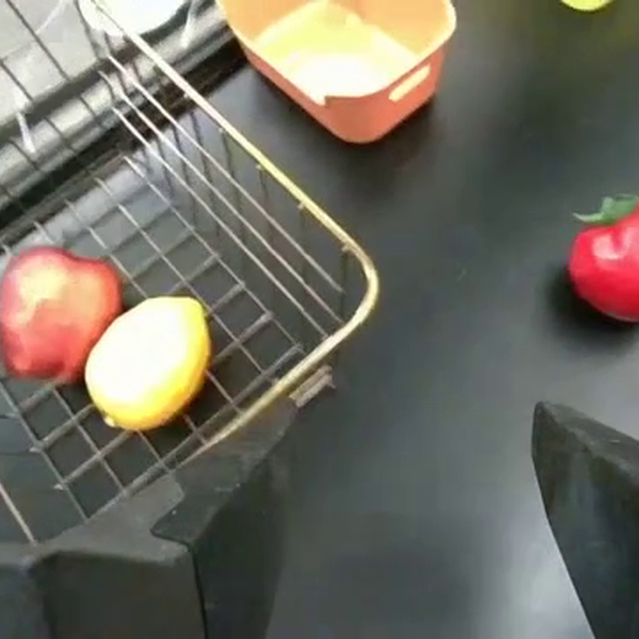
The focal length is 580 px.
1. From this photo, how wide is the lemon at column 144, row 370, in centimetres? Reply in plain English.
It measures about 7.4 centimeters.
